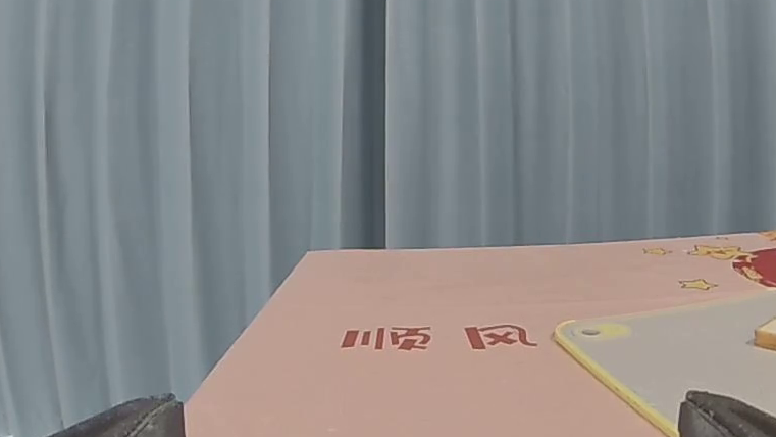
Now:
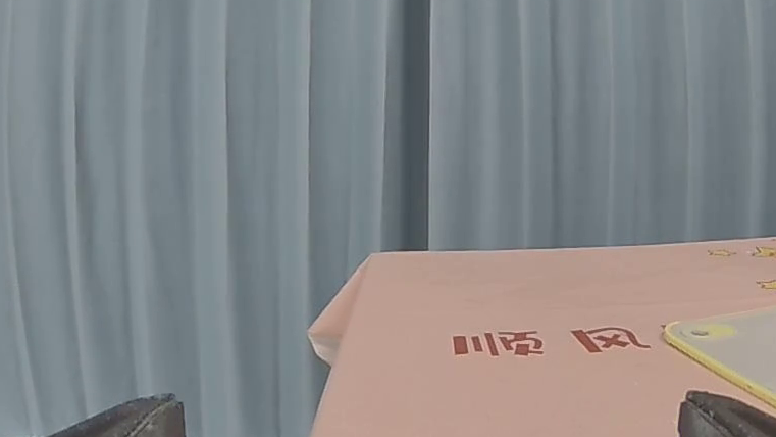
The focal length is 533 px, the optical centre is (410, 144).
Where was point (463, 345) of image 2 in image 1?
[352, 339]
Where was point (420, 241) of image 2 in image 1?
[377, 241]
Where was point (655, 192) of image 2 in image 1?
[616, 191]
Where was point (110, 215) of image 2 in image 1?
[80, 216]
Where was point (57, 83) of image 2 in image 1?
[28, 87]
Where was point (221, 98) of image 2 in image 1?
[185, 100]
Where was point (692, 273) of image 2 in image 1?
[618, 272]
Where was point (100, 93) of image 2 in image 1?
[69, 96]
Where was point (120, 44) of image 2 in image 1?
[89, 48]
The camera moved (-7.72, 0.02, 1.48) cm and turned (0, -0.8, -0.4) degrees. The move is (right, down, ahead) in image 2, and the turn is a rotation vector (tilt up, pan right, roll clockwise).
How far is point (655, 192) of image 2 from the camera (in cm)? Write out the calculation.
Match in image 1: (616, 191)
Lens distortion: too large to triangulate
Depth by eye ≈ 120.6 cm
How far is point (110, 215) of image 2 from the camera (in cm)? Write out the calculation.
Match in image 1: (80, 216)
Lens distortion: too large to triangulate
Depth by eye ≈ 119.5 cm
